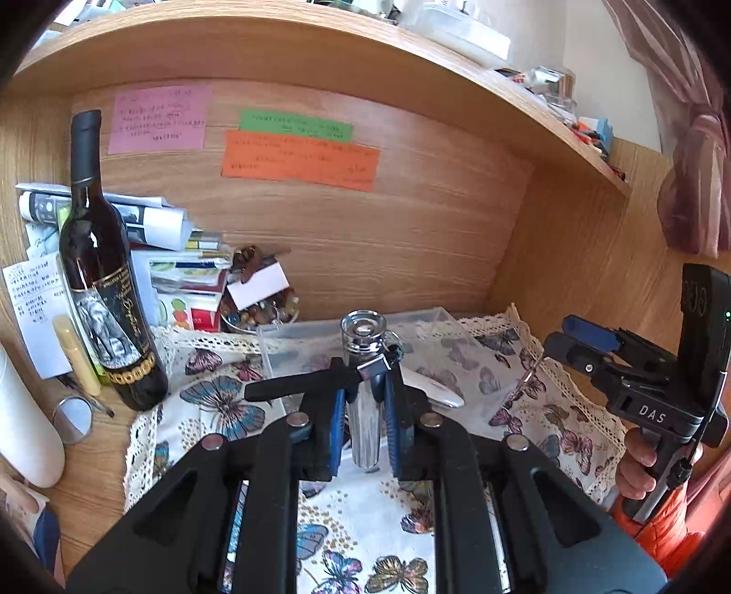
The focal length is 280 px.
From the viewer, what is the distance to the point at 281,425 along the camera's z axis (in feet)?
0.241

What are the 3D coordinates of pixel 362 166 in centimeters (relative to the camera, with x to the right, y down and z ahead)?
(-0.5, -17.5, 35.3)

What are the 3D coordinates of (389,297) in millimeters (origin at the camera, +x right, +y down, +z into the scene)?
(41, 4, 494)

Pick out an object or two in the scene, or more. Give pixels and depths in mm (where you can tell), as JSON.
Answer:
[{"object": "shiny metal cylinder", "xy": [364, 411], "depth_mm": 112}, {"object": "dark wine bottle", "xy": [103, 283]}]

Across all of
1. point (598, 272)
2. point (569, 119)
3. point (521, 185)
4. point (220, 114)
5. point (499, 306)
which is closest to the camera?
point (569, 119)

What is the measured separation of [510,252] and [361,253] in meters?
0.309

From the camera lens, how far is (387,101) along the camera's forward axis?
0.286 metres

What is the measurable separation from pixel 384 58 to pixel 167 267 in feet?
0.865

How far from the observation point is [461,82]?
0.145 meters

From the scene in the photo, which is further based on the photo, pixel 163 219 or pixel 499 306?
pixel 499 306

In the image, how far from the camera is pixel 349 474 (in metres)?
0.224

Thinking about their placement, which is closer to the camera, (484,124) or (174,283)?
(174,283)

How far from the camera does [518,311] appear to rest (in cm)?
48.5

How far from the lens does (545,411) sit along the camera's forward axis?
12.83 inches

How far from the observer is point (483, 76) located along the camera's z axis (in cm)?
13.1

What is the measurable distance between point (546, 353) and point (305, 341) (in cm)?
27.2

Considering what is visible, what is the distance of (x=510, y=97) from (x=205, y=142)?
0.326m

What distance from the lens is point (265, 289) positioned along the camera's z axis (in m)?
0.323
